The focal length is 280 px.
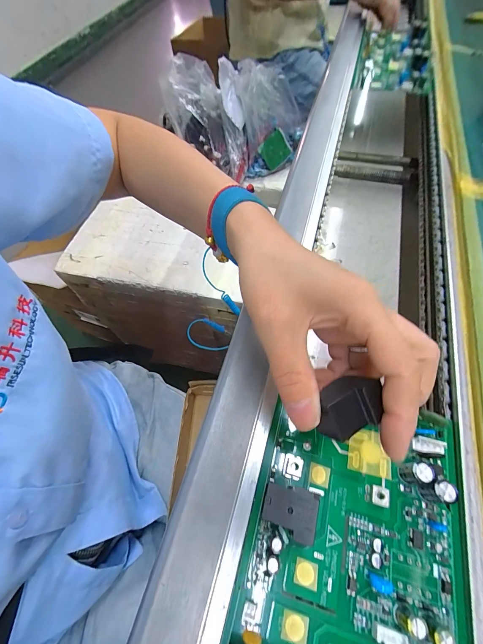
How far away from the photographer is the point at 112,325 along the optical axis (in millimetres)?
840

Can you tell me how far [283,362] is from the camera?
0.141 metres

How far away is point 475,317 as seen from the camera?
22.9 centimetres

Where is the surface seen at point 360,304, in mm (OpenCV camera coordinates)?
(56, -8, 133)

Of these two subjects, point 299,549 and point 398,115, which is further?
point 398,115

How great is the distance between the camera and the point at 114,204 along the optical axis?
713 mm

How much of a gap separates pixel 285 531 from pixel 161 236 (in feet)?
2.031

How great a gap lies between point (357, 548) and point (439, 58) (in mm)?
738

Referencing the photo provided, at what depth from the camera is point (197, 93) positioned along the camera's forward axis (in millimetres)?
646

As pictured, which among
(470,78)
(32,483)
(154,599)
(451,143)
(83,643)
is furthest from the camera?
(470,78)

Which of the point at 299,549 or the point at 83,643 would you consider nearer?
the point at 299,549

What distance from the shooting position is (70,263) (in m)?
0.624

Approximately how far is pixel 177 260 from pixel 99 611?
21.30 inches

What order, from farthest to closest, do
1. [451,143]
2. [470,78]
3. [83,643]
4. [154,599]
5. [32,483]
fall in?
[470,78]
[451,143]
[83,643]
[32,483]
[154,599]

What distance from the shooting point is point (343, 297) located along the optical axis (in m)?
0.136

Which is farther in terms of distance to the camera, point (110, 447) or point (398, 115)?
point (398, 115)

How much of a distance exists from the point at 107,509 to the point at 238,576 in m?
0.167

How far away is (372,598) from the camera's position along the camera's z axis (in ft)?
0.523

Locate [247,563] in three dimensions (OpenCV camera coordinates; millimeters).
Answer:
(3, 146, 171)

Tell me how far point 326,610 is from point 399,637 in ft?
0.121

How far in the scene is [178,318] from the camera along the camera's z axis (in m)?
0.672

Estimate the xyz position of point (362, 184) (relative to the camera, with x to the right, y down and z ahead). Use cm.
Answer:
(21.2, -24.2, 49.6)

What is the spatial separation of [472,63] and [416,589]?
76.7cm
